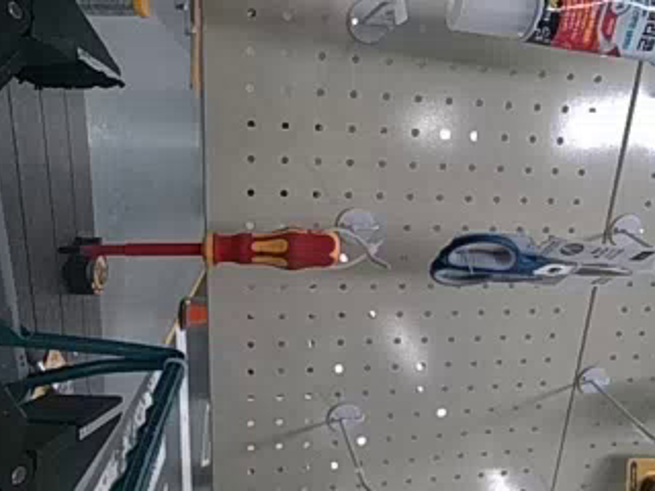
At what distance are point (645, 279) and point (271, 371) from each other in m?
0.408

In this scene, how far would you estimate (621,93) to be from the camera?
0.416m

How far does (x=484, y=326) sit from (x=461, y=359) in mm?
42

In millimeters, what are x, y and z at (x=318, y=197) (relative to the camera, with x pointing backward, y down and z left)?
(-401, -43, 8)

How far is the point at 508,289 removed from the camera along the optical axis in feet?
1.473

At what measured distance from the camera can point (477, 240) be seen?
316 millimetres

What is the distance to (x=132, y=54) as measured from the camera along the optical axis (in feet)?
4.309

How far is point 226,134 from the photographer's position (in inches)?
14.86

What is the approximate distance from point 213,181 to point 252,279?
0.312 feet

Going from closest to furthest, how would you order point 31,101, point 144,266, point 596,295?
point 596,295 < point 31,101 < point 144,266

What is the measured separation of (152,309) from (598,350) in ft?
4.584

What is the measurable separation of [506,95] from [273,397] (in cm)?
36.4

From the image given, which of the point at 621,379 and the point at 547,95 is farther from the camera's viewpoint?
the point at 621,379

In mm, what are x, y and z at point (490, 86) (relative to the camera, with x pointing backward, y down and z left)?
(-398, -143, -146)

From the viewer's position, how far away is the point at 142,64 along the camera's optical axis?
138.0 centimetres

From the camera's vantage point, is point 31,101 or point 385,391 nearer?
point 385,391

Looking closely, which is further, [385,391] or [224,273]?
[385,391]

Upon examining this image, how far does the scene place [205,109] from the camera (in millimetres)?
374

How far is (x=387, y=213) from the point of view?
0.413m

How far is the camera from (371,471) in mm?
481

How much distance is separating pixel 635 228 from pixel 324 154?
1.086ft

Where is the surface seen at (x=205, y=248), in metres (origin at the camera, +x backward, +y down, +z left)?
(-0.325, 0.002, 0.089)

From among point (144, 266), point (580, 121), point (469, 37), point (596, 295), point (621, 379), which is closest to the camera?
point (469, 37)
